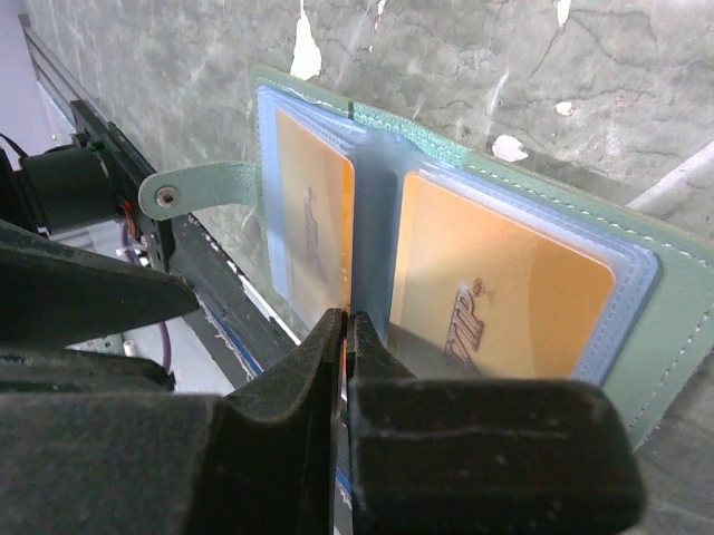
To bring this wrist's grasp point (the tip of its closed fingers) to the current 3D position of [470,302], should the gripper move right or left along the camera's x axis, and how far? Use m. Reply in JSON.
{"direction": "right", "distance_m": 0.030}

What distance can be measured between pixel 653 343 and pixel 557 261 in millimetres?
24

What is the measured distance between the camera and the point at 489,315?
11.1cm

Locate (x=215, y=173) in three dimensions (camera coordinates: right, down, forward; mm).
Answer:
(-61, -37, 178)

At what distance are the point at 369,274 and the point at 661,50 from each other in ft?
0.301

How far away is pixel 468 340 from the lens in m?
0.119

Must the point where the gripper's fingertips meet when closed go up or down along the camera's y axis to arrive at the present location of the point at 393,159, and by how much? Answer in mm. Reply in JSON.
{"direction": "up", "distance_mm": 46}

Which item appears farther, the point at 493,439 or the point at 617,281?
the point at 617,281

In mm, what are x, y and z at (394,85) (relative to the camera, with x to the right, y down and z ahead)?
(8, -49, 119)

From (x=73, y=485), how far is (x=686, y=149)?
0.311 feet

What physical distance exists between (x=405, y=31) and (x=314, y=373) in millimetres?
87

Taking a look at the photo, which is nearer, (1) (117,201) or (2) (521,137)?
(2) (521,137)

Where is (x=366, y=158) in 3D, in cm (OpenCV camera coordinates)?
(0.0, -2.9, 12.0)

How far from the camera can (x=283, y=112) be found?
14.7 centimetres

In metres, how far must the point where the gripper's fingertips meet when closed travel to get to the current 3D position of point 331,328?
0.027

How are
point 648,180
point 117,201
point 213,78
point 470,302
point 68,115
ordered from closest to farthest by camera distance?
point 648,180 < point 470,302 < point 213,78 < point 117,201 < point 68,115

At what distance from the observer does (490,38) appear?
9.5 cm

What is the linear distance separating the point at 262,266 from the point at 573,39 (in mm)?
175

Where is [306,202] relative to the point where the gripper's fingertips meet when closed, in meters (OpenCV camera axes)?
(-0.017, -0.038, 0.002)

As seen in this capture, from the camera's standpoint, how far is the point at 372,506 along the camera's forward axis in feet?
0.094

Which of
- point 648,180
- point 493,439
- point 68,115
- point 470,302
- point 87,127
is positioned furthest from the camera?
point 68,115

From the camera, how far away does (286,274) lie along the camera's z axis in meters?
0.187

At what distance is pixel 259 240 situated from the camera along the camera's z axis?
218 mm

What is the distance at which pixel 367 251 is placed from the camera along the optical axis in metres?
0.136

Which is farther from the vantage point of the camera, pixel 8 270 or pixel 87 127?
pixel 87 127

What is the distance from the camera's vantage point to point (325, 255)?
0.151m

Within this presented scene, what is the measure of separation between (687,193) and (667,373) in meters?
0.036
